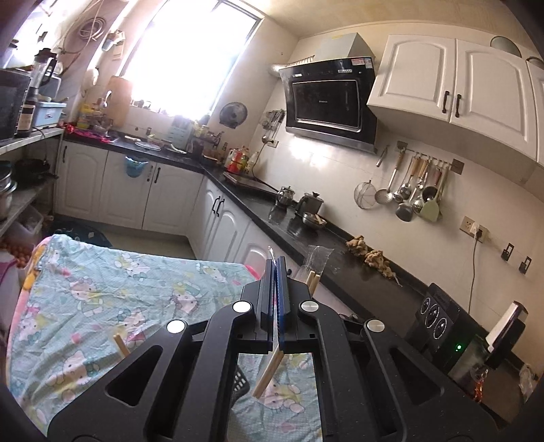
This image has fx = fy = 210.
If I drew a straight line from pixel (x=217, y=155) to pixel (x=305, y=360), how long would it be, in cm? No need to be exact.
Best guess: 195 cm.
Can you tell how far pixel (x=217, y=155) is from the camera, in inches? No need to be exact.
About 79 in.
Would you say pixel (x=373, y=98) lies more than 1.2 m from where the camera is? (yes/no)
no
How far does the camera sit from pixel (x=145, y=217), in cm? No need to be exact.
Maybe 148 cm.
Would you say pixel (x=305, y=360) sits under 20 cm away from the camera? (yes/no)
no
